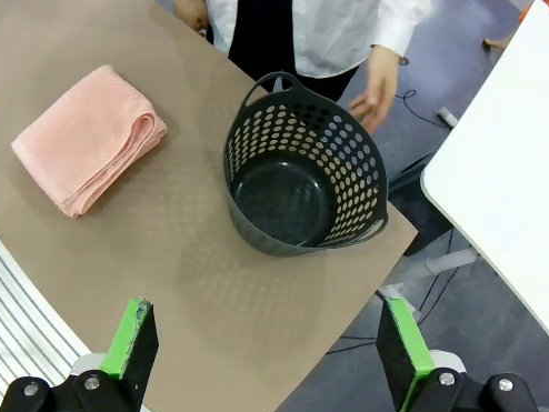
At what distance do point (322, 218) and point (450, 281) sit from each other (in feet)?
4.393

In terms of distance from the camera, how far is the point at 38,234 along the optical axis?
645 millimetres

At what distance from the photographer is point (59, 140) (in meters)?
0.653

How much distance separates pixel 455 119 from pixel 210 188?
176.7cm

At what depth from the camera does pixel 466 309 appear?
177.8 centimetres

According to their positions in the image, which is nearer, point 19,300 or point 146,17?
point 19,300

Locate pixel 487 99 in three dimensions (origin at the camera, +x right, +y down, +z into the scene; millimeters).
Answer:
(588, -290, 969)

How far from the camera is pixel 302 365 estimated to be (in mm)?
674

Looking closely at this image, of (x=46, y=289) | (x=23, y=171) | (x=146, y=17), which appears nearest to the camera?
(x=46, y=289)

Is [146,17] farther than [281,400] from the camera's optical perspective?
Yes

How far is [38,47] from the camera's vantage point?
2.457 feet

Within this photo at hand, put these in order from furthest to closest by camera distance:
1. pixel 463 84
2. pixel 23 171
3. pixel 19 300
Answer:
1. pixel 463 84
2. pixel 19 300
3. pixel 23 171

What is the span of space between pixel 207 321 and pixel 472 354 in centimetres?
161.5

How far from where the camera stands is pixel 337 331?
0.704m

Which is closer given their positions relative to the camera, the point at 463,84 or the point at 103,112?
the point at 103,112

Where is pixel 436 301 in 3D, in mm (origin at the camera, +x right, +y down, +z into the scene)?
(768, 450, 1759)

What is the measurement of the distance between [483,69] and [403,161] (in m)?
1.023

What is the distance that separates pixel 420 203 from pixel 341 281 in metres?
1.021

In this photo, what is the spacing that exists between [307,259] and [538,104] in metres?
0.906

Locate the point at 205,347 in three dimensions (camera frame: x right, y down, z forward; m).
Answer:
(-0.117, 0.243, 0.652)

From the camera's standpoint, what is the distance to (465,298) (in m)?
1.792

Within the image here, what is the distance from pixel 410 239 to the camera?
0.788 metres

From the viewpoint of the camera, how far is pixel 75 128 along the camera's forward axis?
0.669 m
